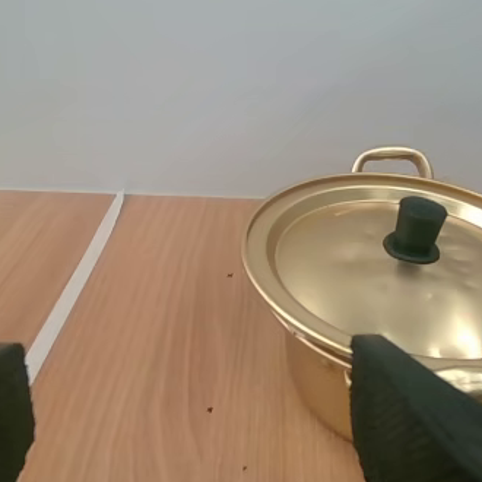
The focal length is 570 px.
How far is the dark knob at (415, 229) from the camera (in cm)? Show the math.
Real size: about 3.2 cm
Edge pixels: (409, 262), (421, 197)
Size in the image = sqrt((421 - 409)^2 + (262 - 197)^2) = 66 px
Distance = focal length * real size / size in the image = 570 * 3.2 / 66 = 27.6 cm
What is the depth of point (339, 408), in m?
0.260
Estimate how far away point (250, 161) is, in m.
0.479
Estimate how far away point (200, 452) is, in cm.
27.1
